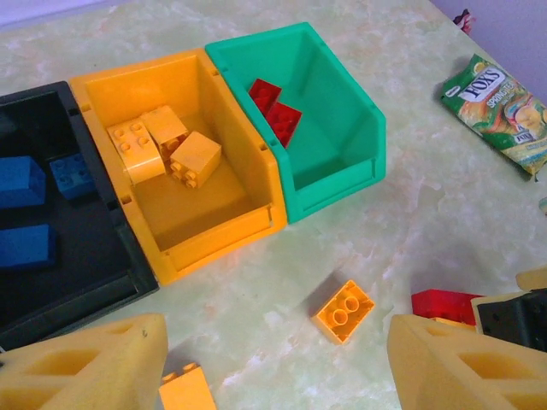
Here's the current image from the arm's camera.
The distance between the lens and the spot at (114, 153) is 25.3 cm.
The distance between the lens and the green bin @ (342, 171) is 32.4 cm.
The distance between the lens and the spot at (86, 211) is 30.7 cm.
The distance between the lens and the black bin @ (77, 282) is 28.0 cm.
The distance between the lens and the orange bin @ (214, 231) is 27.5 cm.
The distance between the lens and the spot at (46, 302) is 26.9 cm.
